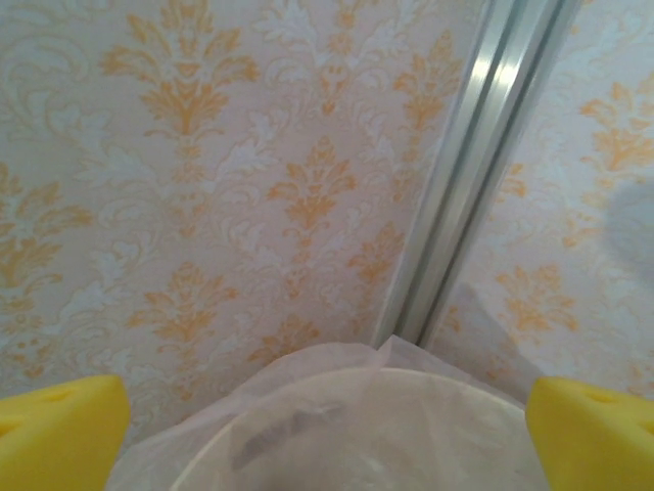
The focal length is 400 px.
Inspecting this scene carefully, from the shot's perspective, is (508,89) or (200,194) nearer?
(200,194)

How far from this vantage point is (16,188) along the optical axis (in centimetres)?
14.0

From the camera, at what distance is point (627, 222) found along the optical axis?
0.22m

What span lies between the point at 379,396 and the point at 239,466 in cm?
9.5

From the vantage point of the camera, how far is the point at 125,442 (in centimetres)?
24.2

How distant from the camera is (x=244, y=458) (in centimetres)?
21.6

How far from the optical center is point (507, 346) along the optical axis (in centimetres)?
29.5

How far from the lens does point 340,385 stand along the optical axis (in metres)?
0.25

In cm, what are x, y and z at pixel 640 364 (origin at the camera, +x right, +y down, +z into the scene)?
(18.3, 6.8, 22.9)

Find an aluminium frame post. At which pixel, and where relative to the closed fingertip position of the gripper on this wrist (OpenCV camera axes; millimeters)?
(465, 174), offset (94, -83, 174)

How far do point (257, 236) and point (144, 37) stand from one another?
107 mm

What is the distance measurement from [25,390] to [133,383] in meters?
0.05

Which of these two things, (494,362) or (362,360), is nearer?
(362,360)

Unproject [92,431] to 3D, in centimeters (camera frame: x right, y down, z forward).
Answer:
(-4.7, 3.8, 8.1)

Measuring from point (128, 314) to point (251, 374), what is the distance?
4.47 inches

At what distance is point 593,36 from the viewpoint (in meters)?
0.22

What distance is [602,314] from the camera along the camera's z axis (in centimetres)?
24.0

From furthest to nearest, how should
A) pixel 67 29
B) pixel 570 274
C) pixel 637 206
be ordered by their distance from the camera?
1. pixel 570 274
2. pixel 637 206
3. pixel 67 29
